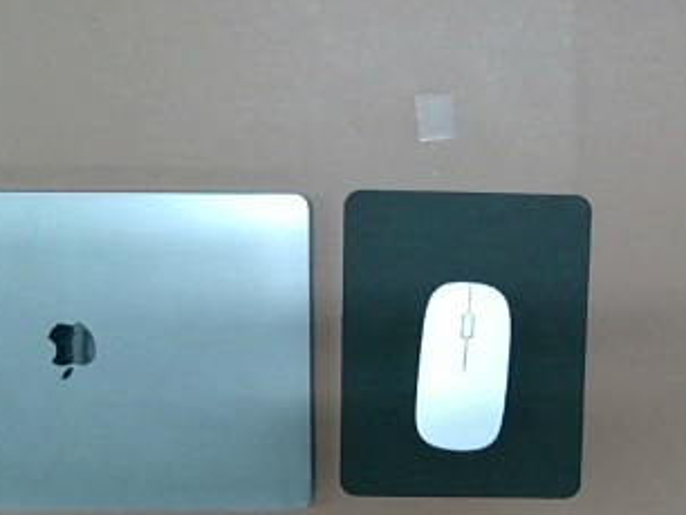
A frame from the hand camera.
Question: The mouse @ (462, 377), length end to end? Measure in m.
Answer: Approximately 0.113 m.

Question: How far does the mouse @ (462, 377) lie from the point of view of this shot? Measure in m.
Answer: Approximately 0.579 m.

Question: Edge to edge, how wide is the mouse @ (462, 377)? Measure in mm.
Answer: Approximately 58 mm.

